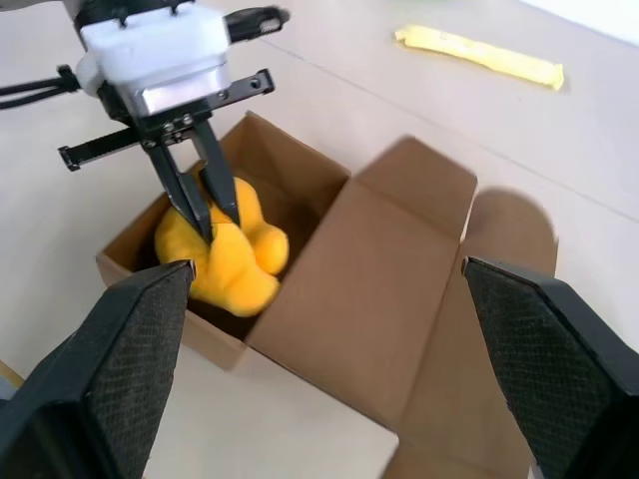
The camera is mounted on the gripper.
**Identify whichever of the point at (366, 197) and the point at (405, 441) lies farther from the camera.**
point at (366, 197)

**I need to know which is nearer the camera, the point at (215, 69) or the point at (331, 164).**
point at (215, 69)

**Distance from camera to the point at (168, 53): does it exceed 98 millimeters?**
Yes.

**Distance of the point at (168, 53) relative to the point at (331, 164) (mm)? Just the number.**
165

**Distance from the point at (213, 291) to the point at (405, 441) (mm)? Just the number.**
137

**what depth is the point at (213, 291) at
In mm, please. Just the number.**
210

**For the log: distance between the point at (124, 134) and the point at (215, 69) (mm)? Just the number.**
87

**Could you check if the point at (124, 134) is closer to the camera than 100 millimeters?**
No.

